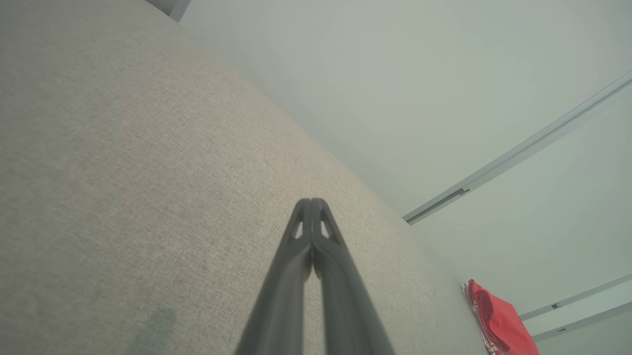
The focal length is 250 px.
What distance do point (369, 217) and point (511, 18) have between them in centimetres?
65.9

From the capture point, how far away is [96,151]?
0.16 meters

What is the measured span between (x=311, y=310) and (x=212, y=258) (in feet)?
0.32

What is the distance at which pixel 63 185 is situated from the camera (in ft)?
0.46

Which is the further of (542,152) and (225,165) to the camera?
(542,152)

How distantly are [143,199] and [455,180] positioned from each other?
93.6cm

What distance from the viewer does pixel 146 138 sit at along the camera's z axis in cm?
20.0

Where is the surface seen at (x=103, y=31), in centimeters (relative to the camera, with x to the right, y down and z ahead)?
(-21.3, -14.8, 24.5)

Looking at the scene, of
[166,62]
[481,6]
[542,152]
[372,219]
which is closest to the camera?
[166,62]

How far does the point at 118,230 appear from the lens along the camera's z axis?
0.478 feet

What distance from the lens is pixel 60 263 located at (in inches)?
4.64

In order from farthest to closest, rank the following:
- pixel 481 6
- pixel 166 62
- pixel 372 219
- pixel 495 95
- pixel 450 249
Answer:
pixel 450 249
pixel 495 95
pixel 481 6
pixel 372 219
pixel 166 62

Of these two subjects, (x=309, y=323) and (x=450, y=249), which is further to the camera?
(x=450, y=249)

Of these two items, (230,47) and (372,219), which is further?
(230,47)

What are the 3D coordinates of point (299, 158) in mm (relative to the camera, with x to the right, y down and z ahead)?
(-24, -27, 366)

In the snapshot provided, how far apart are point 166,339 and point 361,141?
2.472 feet

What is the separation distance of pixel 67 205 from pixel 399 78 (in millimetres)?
751

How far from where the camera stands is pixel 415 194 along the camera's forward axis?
3.006ft

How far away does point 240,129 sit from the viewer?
0.30 metres

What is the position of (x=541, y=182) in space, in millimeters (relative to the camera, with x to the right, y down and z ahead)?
(797, 16, 859)

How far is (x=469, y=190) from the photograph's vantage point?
0.90 m

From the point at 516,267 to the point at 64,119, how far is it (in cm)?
148.1

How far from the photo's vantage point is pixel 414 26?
64.8 centimetres
